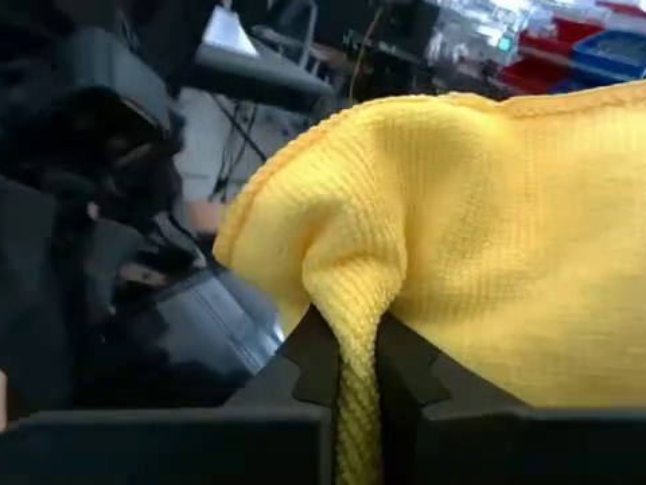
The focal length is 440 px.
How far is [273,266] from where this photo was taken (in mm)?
91

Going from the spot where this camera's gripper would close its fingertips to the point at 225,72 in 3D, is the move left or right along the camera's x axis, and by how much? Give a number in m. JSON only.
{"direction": "left", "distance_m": 0.192}

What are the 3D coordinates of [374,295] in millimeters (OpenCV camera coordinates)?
(10, 10, 82)

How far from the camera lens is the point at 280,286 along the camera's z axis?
9.3 cm

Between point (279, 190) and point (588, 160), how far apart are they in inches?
3.09

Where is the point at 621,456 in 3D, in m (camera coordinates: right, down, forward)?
(0.024, 0.017, 0.035)

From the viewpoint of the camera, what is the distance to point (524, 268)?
100 mm

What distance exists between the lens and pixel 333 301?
0.267 feet

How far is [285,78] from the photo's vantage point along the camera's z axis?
854 millimetres

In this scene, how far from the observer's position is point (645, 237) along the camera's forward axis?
9.9 cm

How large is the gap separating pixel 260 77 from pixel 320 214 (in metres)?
0.826

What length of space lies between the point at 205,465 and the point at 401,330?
55 mm

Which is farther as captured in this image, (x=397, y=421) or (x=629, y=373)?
(x=629, y=373)

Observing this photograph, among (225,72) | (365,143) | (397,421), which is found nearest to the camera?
(397,421)

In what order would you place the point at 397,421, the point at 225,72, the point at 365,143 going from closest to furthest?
the point at 397,421, the point at 365,143, the point at 225,72

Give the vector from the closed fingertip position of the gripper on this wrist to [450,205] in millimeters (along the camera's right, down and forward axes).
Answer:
(22, -27, -12)

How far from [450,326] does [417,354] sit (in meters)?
0.026

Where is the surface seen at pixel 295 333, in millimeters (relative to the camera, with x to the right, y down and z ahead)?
(-5, 17, 83)

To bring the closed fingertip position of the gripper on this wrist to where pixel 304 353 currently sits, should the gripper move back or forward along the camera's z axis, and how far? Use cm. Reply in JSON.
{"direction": "back", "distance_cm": 3.6}

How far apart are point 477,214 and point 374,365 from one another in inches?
1.73

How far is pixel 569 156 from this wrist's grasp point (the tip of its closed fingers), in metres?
0.068

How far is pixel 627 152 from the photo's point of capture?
107 millimetres

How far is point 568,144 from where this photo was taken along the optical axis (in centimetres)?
11.1

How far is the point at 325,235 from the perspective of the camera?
0.085 m

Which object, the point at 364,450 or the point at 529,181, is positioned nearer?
the point at 364,450

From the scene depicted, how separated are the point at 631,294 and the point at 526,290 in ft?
0.072

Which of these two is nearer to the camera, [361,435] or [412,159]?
[361,435]
